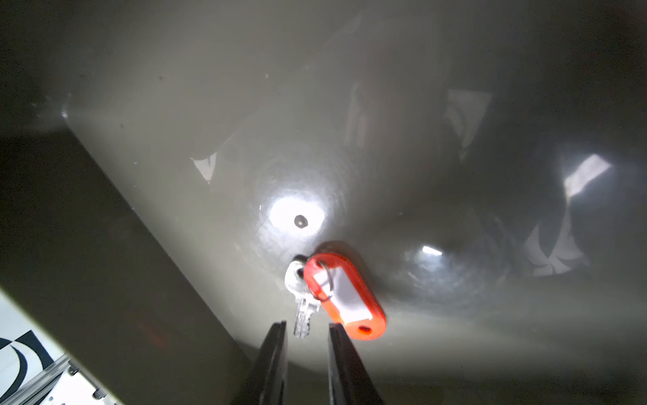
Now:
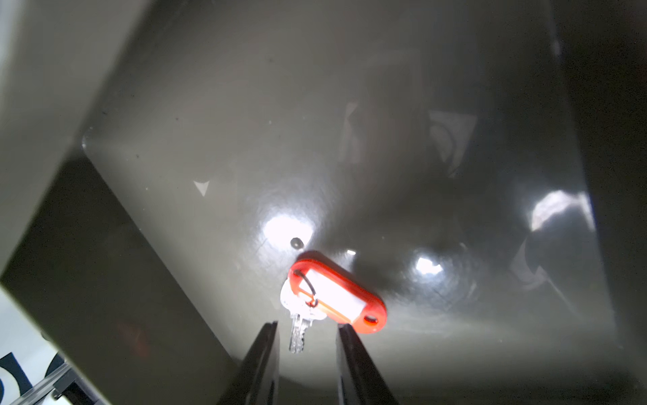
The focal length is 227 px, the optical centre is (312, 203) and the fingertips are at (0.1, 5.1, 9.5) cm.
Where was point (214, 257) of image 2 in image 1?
[212, 237]
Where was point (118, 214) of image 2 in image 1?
[108, 191]
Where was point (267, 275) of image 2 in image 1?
[269, 257]
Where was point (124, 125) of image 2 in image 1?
[106, 92]
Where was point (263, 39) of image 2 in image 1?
out of view
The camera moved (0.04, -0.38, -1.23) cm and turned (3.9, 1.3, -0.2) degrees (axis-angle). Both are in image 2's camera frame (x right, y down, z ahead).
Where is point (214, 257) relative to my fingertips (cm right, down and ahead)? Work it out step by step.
In image 1: (212, 237)
Lens distortion: small
Without the rotation = (212, 237) rotated by (-3.9, -1.3, 0.2) degrees = (204, 253)
Parallax in x = 204 − 214 = -10 px
Pixels from centre = 204 − 312 = -108 px
Depth = (focal length × move right − pixels from centre × move ahead) ÷ parallax = (227 × 0.04 − (-108) × (-1.23)) ÷ (-10) = (9.08 − 132.84) ÷ (-10) = -123.76 ÷ (-10) = 12.4 cm
Right of the camera ≈ -5.4 cm
Down from the camera ≈ 2.7 cm
Offset = (right, down, depth) − fingertips = (-5.4, 2.7, 12.4) − (0.1, 5.1, 9.5) = (-5.5, -2.4, 2.9) cm
If I closed now, would that point be between the fingertips? no
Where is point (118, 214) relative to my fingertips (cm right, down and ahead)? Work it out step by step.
In image 1: (108, 191)
Lens distortion: small
Without the rotation = (108, 191) rotated by (-3.9, -1.3, 0.2) degrees = (99, 206)
Parallax in x = 99 − 118 = -19 px
Pixels from centre = 99 − 312 = -213 px
Depth = (focal length × move right − pixels from centre × move ahead) ÷ parallax = (227 × 0.04 − (-213) × (-1.23)) ÷ (-19) = (9.08 − 261.99) ÷ (-19) = -252.91 ÷ (-19) = 13.3 cm
Right of the camera = (x − centre x) × depth ÷ focal length = (118 − 312) × 13.3 ÷ 227 = -11.4 cm
Down from the camera = (y − centre y) × depth ÷ focal length = (214 − 203) × 13.3 ÷ 227 = 0.6 cm
Offset = (right, down, depth) − fingertips = (-11.4, 0.6, 13.3) − (0.1, 5.1, 9.5) = (-11.5, -4.5, 3.8) cm
If I closed now, would that point be between the fingertips? no
